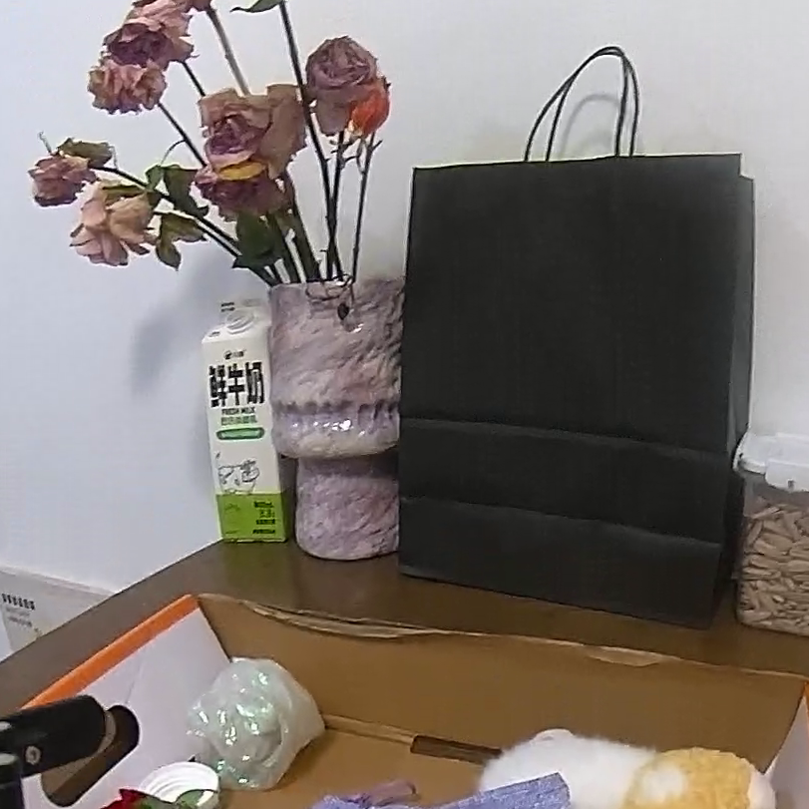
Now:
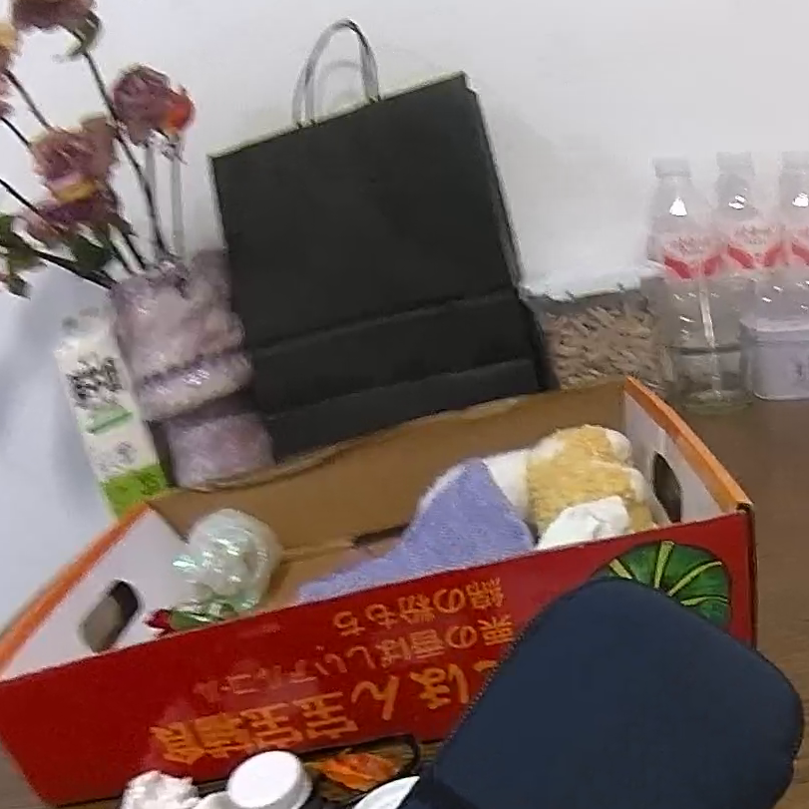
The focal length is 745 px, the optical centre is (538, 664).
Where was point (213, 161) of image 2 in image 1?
[417, 173]
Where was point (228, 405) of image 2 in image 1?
[367, 465]
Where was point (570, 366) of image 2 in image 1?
[764, 567]
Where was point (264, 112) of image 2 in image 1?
[501, 129]
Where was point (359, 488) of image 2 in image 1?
[437, 685]
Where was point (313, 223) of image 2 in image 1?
[512, 289]
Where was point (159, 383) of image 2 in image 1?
[293, 416]
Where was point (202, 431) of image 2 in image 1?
[329, 483]
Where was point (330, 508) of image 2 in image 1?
[398, 692]
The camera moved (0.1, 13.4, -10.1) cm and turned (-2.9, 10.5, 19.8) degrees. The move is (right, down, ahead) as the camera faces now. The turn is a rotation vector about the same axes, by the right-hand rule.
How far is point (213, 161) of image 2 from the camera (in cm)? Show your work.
In image 1: (417, 173)
Lens distortion: too large to triangulate
Depth ≈ 51.4 cm
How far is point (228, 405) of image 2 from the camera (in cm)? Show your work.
In image 1: (367, 465)
Lens distortion: too large to triangulate
Depth ≈ 64.9 cm
